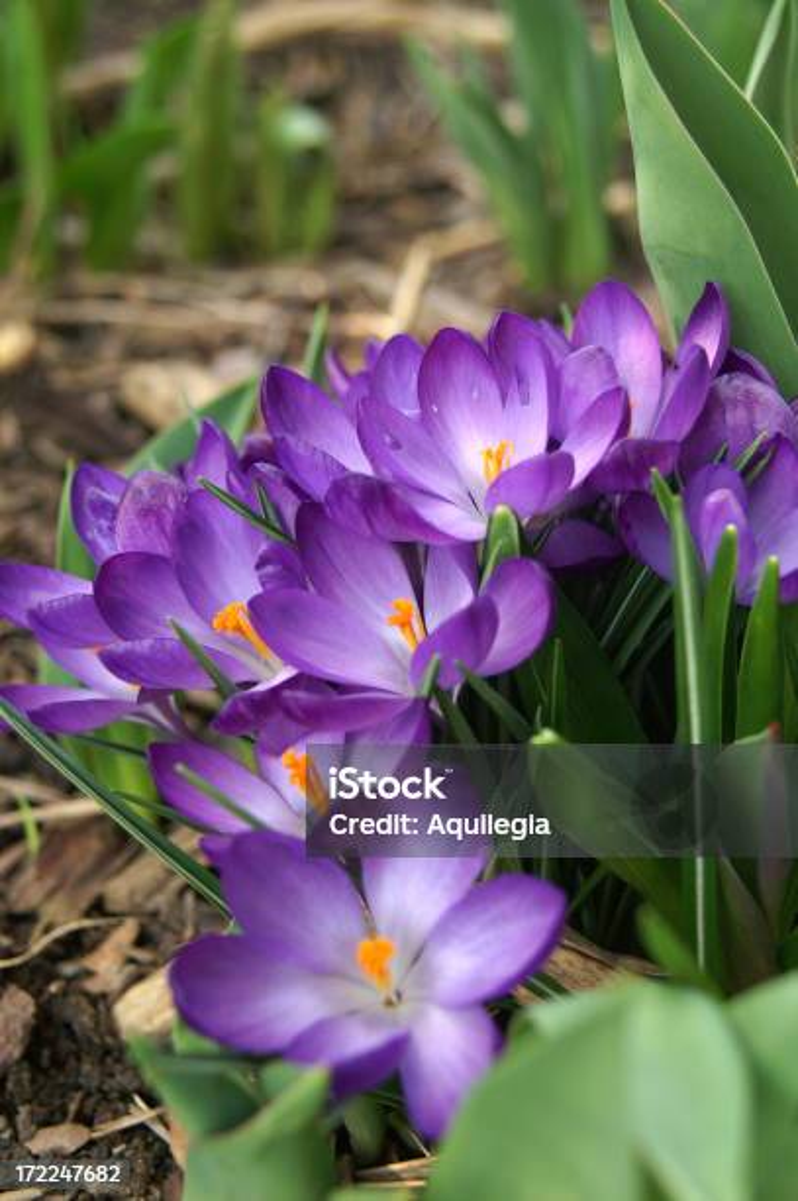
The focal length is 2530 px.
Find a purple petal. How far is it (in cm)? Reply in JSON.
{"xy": [246, 993], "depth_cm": 37.4}
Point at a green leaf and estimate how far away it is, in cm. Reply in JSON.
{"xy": [687, 623], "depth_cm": 36.8}
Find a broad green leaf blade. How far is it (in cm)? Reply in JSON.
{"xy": [761, 662], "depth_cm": 39.4}
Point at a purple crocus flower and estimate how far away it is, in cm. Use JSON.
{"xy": [367, 966], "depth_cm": 37.8}
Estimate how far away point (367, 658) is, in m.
0.41
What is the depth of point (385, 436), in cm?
42.4
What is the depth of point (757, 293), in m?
0.45
